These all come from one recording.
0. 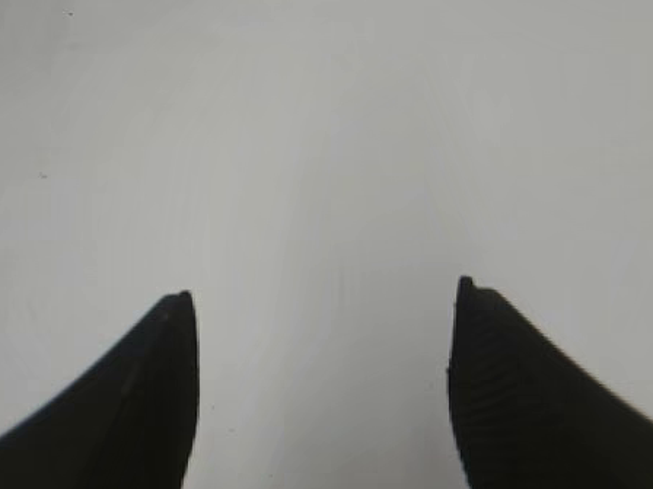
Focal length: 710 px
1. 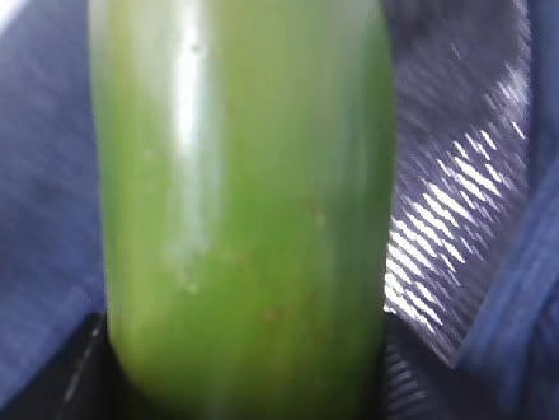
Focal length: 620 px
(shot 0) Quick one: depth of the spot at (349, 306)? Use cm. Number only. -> 36.4
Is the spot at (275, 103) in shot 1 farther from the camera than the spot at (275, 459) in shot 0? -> No.
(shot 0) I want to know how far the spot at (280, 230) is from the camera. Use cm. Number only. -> 38.5
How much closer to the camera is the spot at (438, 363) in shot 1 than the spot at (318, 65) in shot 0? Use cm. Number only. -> 35.0
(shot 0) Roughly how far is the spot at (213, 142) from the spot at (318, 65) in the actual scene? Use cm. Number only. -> 8.7
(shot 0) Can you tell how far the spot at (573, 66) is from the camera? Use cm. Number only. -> 45.0
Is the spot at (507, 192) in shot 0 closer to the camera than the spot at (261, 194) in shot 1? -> No.
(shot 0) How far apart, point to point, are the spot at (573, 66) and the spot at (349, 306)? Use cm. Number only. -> 22.3
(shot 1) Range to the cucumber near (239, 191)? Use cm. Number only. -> 8.1
